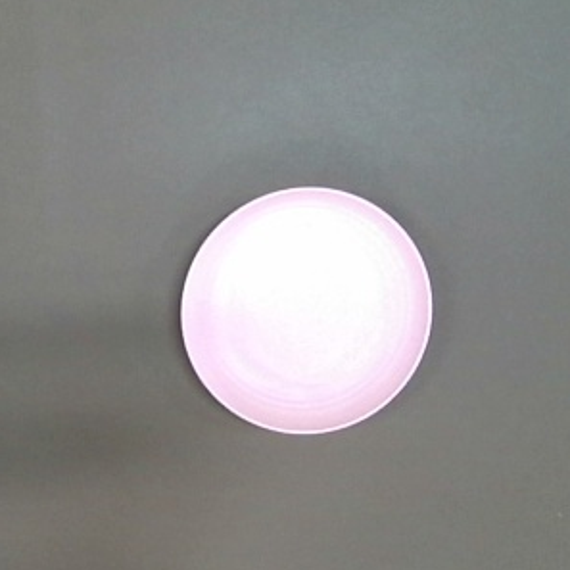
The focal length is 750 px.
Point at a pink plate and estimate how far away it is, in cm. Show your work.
Position in the image: (306, 311)
Endpoints: (181, 310), (432, 310)
Size in the image = 432 − 181 = 251 px
True size ≈ 20.0 cm
Depth = focal length × true size / size in the image = 750 × 20.0 / 251 = 59.8 cm
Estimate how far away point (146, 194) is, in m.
0.597
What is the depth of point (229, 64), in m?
0.576
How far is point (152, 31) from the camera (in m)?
0.573
